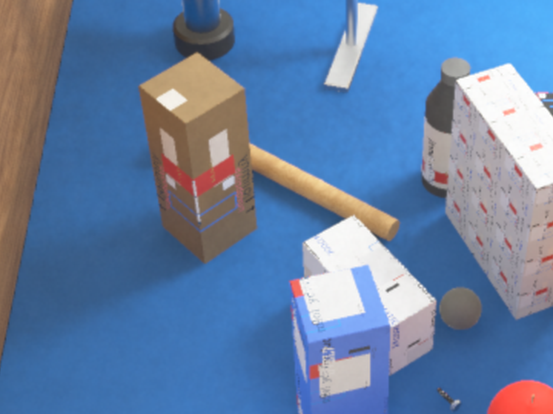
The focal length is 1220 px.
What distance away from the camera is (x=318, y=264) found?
1.192 metres

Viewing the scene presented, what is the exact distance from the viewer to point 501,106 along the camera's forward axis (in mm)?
1151

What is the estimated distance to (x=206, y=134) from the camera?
1171 mm

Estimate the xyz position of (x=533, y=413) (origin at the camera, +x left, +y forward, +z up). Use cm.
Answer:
(-22.7, 107.2, -18.3)

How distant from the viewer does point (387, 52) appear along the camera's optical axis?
150.7 cm

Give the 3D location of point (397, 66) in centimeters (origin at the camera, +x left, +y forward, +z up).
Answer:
(-14.8, 148.9, 17.3)

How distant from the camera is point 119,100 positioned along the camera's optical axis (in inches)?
57.86

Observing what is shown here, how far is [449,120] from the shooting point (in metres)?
1.253

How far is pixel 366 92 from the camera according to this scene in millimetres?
1460

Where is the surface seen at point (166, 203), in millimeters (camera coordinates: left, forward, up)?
(114, 1285, 4)

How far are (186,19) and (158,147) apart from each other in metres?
0.315

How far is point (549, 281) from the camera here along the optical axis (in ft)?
3.927

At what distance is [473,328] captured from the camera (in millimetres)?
1220
